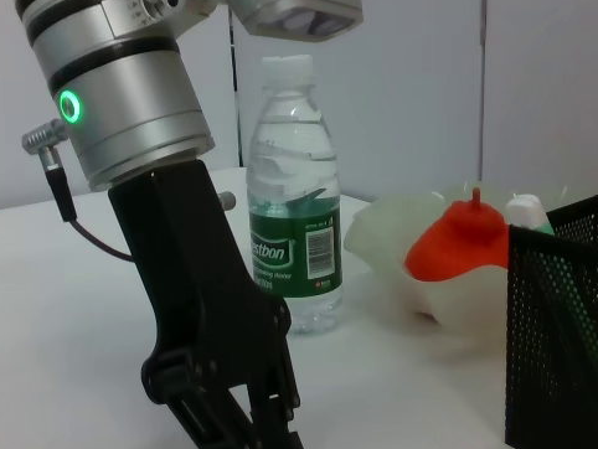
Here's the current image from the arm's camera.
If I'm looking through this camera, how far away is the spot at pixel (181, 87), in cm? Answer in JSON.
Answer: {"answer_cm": 29.8}
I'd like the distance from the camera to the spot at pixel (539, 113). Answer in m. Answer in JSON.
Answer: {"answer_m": 0.611}
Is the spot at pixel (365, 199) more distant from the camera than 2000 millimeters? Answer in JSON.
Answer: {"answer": false}
